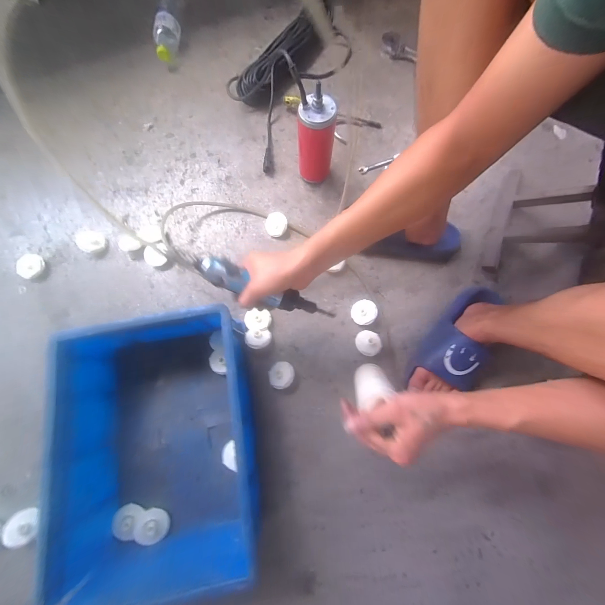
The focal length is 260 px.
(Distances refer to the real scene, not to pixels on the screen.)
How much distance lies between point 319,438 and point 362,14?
4.016 ft

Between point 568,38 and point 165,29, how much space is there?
0.953m

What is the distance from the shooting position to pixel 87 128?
676mm

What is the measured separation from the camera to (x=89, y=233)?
0.629 metres

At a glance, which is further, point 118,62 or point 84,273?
point 118,62

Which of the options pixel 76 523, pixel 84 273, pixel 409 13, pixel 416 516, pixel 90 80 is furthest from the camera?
pixel 409 13

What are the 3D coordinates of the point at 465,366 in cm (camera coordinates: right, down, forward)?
(31.1, 12.2, 49.3)

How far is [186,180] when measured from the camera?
2.174ft

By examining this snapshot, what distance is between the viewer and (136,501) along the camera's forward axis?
0.488m

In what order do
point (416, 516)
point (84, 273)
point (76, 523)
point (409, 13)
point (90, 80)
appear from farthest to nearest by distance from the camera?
point (409, 13), point (90, 80), point (84, 273), point (416, 516), point (76, 523)

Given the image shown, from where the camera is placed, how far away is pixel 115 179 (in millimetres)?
663

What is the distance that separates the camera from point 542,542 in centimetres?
49.4

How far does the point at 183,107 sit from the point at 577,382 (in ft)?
3.247

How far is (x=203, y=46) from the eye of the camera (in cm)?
74.7

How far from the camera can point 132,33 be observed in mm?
891

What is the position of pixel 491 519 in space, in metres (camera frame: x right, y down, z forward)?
(0.369, 0.423, 0.503)

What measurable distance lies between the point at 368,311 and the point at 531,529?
517 millimetres

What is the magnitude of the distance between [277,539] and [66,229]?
823 millimetres

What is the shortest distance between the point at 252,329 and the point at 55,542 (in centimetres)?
44.0

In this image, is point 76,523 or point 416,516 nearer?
point 76,523

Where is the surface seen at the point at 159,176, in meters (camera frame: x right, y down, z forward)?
(-0.370, -0.325, 0.666)

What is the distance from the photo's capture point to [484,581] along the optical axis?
469 millimetres

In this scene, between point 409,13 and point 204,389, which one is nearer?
point 204,389
